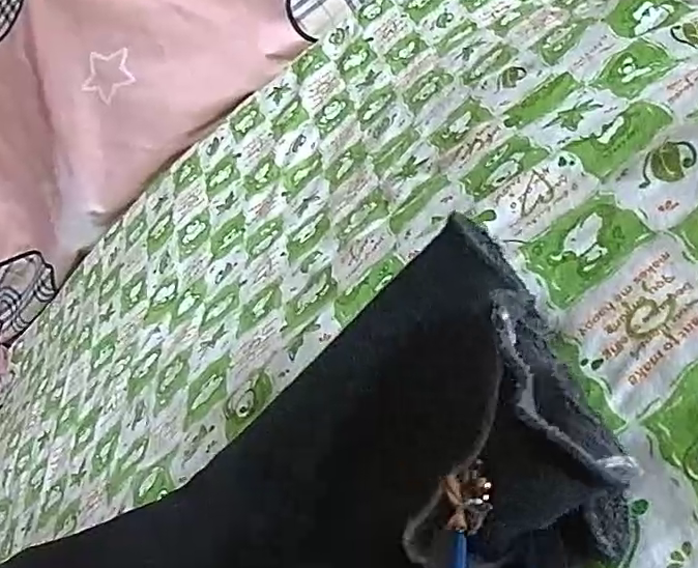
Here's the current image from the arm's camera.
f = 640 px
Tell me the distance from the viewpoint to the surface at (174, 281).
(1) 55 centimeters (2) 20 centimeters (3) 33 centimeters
1
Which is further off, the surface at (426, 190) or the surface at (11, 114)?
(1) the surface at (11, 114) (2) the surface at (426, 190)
1
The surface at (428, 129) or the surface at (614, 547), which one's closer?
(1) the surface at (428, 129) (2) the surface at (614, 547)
2
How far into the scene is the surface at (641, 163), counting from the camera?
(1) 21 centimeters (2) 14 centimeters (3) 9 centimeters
1
